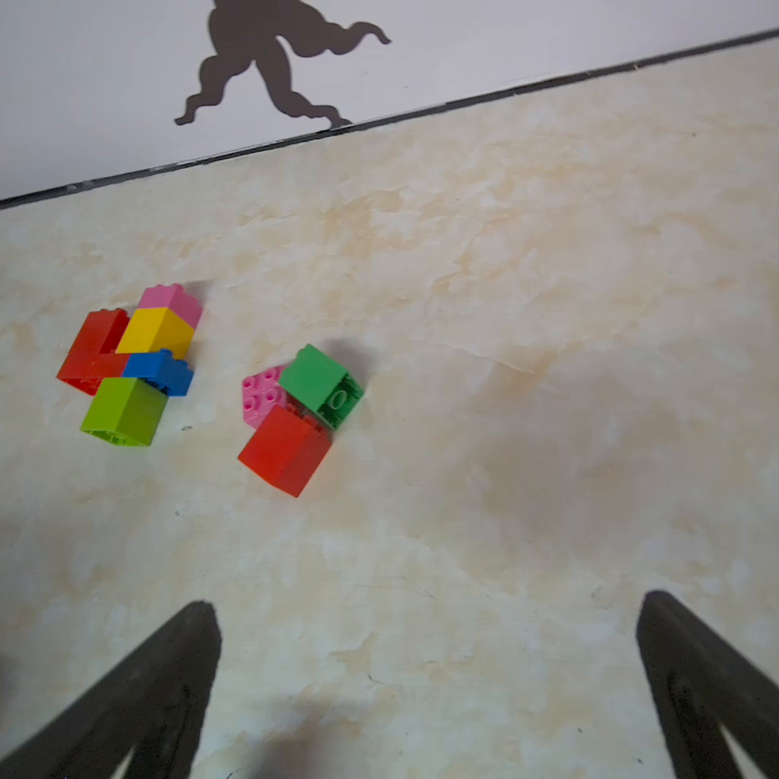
Give me the side offset to the pink brick seen at (165, 296), measured from the fingertips. Answer in centimetres. Just the number. Positive means right.
Answer: -21.3
Looking at the image, is the green brick seen at (126, 409) situated on the gripper's left or right?
Answer: left
